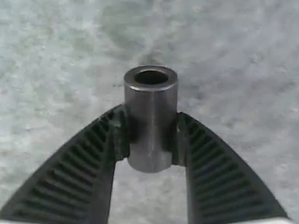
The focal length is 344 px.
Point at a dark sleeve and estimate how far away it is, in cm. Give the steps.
Position in the image: (149, 100)
Opposite edges: (150, 66), (150, 172)
Size in pixels = 172 - 66 = 106 px
Real size ≈ 3.8 cm
Depth = focal length * real size / size in pixels = 344 * 3.8 / 106 = 12.3 cm
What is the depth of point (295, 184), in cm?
14.5
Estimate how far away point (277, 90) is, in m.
0.137
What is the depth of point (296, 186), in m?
0.146
